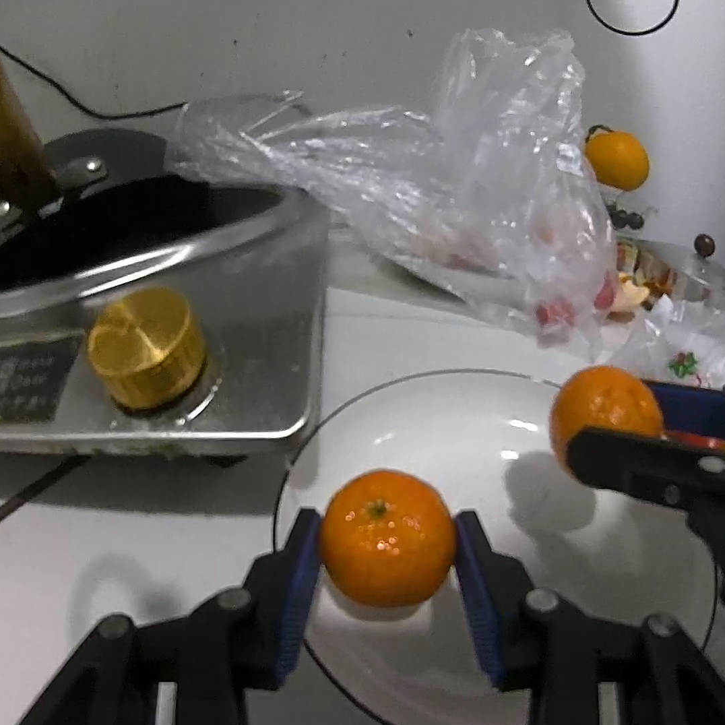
Suppose a straight sweep across the picture passes the steel cooker and then the smooth orange mandarin near (387, 547). Does it end on the right or left side?
Right.
If the smooth orange mandarin near (387, 547) were knocked directly away from the steel cooker, would it slide toward the left or right edge of the picture?
Right.
